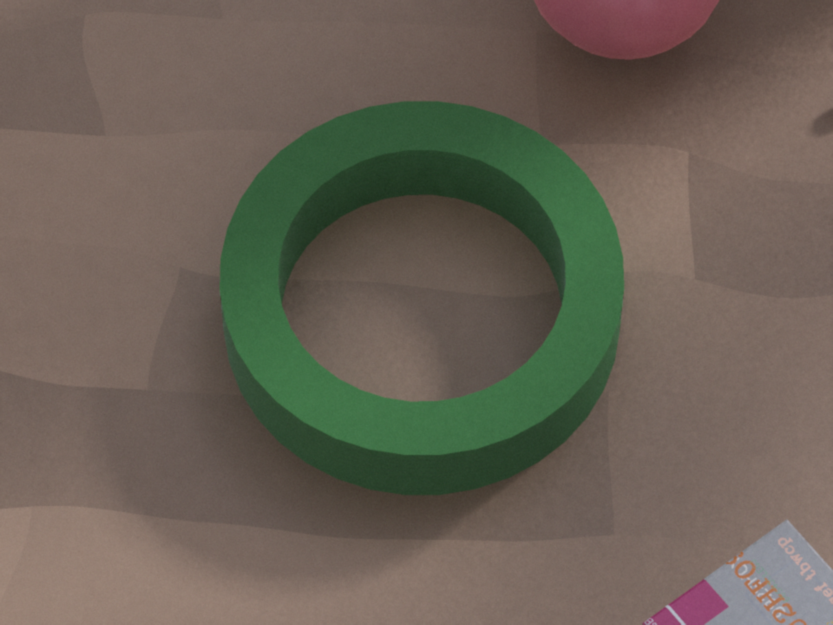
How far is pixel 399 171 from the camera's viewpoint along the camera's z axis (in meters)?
0.985

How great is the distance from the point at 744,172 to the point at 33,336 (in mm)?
200

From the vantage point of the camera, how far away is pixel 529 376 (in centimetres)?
94.4

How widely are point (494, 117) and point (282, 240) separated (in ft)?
0.224

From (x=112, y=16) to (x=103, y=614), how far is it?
183 mm

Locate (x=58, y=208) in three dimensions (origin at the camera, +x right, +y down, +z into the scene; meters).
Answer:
(-0.098, -0.028, 0.996)

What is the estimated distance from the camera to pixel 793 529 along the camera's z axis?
2.977ft

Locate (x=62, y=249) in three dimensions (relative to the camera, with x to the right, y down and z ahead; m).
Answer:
(-0.097, -0.017, 0.989)

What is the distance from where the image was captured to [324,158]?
975mm

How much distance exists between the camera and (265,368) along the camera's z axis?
945 mm

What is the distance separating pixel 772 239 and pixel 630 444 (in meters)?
0.075

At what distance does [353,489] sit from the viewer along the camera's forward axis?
0.955 meters

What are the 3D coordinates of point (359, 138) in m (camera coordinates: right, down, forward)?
(-0.015, -0.047, 0.978)

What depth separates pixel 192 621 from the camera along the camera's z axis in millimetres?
937

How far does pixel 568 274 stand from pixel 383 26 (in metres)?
0.108

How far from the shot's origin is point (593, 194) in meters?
0.970

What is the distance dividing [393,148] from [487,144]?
0.025 meters

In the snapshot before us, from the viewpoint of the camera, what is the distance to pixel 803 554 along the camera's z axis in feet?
2.966
